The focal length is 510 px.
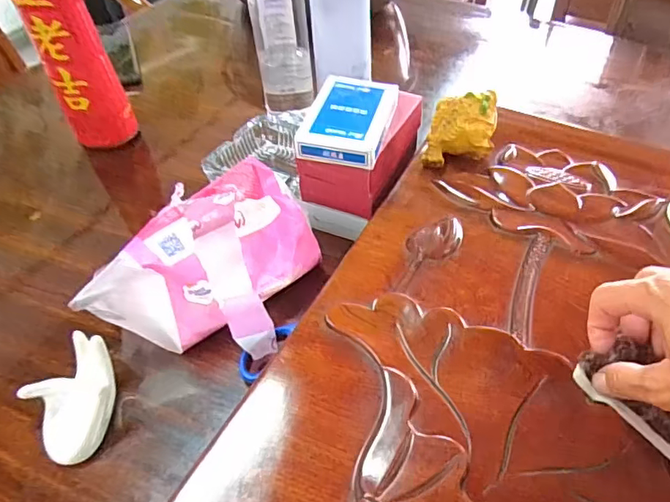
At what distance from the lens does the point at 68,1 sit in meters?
0.538

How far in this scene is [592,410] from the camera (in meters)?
0.287

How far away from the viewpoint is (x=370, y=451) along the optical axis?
10.89 inches

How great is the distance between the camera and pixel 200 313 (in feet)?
1.305

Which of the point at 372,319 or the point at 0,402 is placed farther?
the point at 0,402

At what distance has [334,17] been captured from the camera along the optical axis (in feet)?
1.842

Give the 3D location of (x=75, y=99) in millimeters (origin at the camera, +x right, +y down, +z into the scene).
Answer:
(-257, -148, 585)

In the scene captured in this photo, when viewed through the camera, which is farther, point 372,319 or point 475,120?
point 475,120

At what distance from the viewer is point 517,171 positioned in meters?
0.454

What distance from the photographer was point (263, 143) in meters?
0.593

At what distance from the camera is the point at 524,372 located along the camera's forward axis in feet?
1.017

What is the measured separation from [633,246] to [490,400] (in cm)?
19.1

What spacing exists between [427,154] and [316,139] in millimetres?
103

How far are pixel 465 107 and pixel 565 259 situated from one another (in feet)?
0.533

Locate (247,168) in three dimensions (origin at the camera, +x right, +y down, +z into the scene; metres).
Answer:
(-0.068, -0.065, 0.447)

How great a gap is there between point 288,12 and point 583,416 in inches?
20.04

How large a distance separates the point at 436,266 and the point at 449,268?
0.011m

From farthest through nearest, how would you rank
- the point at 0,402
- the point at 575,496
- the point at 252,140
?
1. the point at 252,140
2. the point at 0,402
3. the point at 575,496

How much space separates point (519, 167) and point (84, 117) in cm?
45.3

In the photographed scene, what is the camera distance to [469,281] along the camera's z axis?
0.372 m

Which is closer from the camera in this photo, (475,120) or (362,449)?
(362,449)

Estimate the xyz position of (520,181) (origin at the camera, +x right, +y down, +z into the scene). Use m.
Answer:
(0.168, -0.061, 0.445)

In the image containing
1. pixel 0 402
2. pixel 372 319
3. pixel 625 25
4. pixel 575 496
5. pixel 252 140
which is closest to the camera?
pixel 575 496
